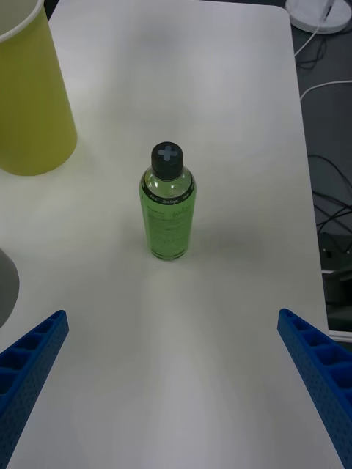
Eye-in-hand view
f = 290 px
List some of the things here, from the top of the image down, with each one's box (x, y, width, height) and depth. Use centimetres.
- yellow cup: [0, 0, 77, 175]; 43.3 cm
- white cable: [285, 0, 15, 19]; 200.3 cm
- black cable: [296, 37, 31, 33]; 185.4 cm
- green bottle: [139, 142, 57, 118]; 28.8 cm
- black cable: [312, 191, 39, 17]; 141.8 cm

